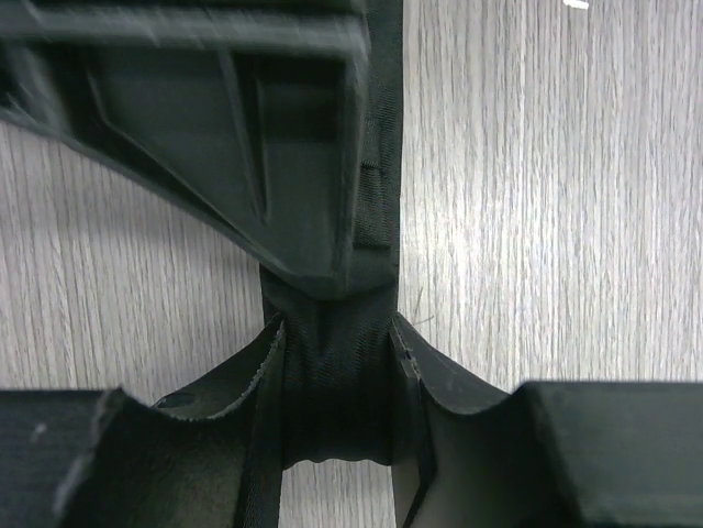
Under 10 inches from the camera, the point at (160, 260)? yes
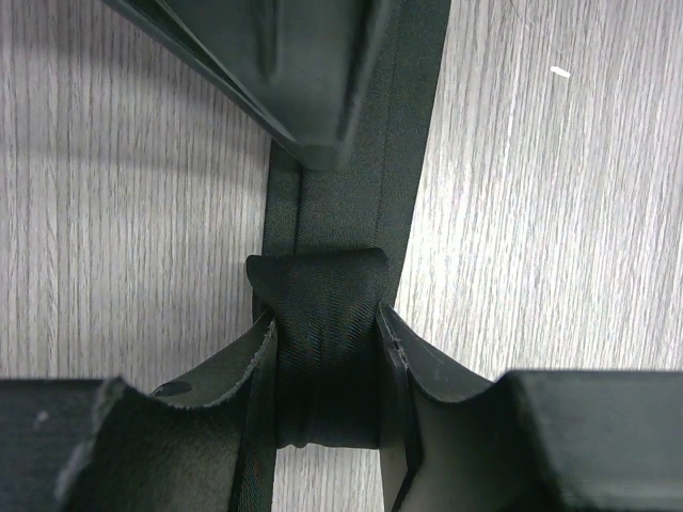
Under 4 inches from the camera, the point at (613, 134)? no
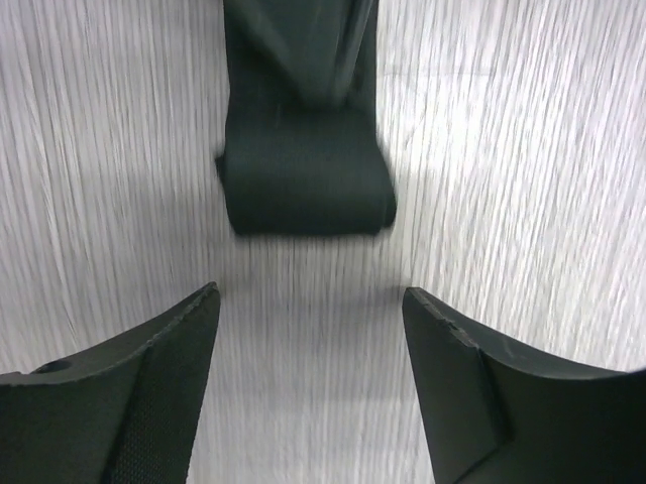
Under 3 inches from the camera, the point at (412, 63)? no
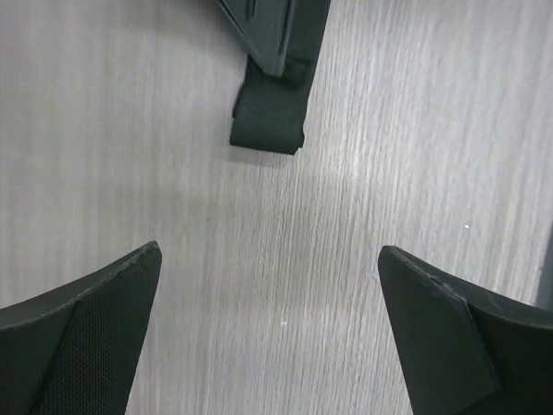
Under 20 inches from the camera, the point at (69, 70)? yes
